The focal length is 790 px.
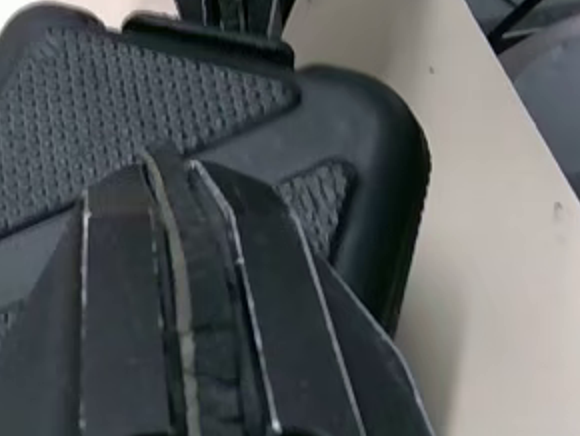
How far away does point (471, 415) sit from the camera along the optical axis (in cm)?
16.8

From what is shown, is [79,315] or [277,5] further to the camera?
[277,5]

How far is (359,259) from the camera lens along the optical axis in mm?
110

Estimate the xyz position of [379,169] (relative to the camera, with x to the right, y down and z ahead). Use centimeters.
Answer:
(1.2, -0.7, 11.7)

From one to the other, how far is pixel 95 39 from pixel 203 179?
0.052m

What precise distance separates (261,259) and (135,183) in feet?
0.073

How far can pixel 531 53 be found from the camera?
1.070 ft

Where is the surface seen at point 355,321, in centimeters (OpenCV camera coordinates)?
(0.5, 0.9, 6.8)

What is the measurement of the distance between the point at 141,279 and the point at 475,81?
170mm

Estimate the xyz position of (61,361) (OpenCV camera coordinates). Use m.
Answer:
(-0.018, 0.011, 0.059)

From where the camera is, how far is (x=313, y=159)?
115mm

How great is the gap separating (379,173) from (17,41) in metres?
0.063

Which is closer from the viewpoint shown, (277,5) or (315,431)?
(315,431)

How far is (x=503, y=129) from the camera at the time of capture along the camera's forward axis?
0.209 metres

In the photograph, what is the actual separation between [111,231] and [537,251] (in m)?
0.139

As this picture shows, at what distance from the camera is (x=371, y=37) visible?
0.748 feet

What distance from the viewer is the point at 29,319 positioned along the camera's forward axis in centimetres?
6.5

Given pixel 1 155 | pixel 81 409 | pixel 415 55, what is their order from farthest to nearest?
pixel 415 55, pixel 1 155, pixel 81 409

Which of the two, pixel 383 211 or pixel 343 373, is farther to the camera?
pixel 383 211

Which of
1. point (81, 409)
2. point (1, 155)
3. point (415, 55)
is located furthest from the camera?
point (415, 55)

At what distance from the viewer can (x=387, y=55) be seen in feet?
0.735

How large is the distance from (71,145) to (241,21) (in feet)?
0.150

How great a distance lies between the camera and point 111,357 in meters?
0.059
